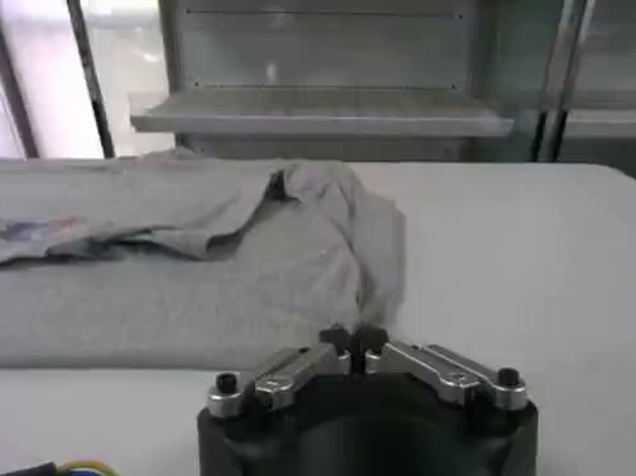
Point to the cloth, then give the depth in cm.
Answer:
(371, 280), 28.3 cm

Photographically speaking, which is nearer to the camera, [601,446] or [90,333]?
[601,446]

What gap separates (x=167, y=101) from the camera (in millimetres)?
1157

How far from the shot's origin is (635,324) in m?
0.236

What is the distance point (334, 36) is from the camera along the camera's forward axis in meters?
1.278

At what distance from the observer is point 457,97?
121.7 centimetres

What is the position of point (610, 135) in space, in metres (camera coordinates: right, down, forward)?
(0.702, -0.247, 0.986)

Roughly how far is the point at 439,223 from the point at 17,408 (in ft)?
0.997

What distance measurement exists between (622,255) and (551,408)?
0.602 feet

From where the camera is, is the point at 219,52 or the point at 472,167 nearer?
the point at 472,167

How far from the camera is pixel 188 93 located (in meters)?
1.256

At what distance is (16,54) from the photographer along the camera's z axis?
158.4 cm

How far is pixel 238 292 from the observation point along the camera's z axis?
10.69 inches

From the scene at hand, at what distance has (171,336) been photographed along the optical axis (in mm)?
234

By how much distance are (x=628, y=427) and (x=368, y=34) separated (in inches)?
50.85

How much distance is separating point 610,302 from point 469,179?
0.231 m

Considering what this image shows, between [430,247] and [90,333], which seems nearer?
[90,333]

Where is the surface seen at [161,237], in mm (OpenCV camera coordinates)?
(-114, 0, 320)
